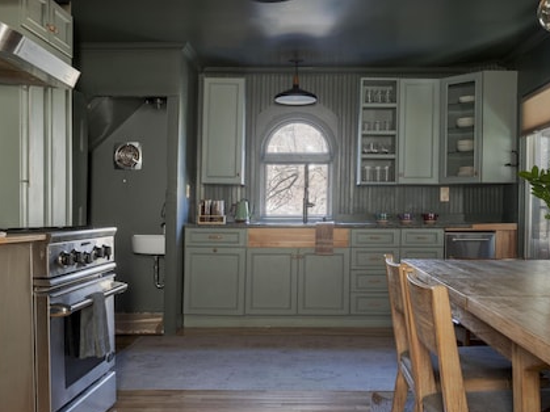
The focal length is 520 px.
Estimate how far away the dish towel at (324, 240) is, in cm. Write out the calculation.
Opposite edges: (324, 222), (324, 254)
Real span ≈ 30.8 cm
Apparent span = 254 - 222 = 32 px
Depth = focal length × real span / apparent span = 520 × 30.8 / 32 = 500.5 cm
